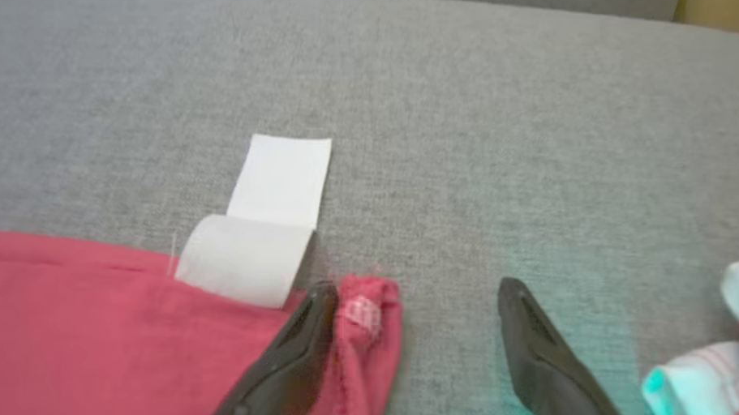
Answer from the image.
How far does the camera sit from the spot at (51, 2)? Depth: 20.2 cm.
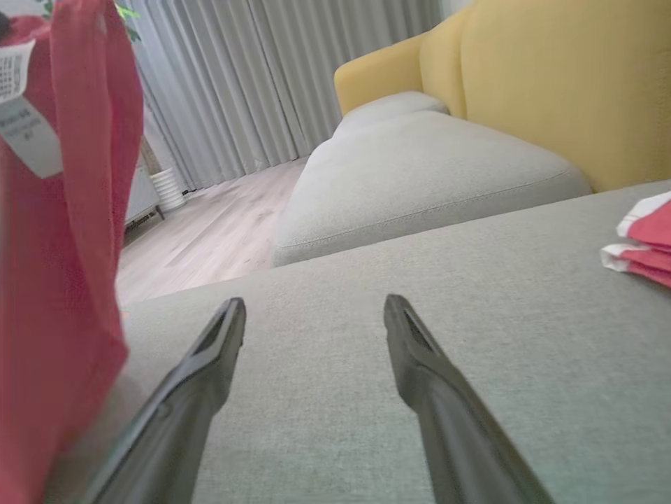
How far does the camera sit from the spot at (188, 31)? Depth: 335.0 cm.
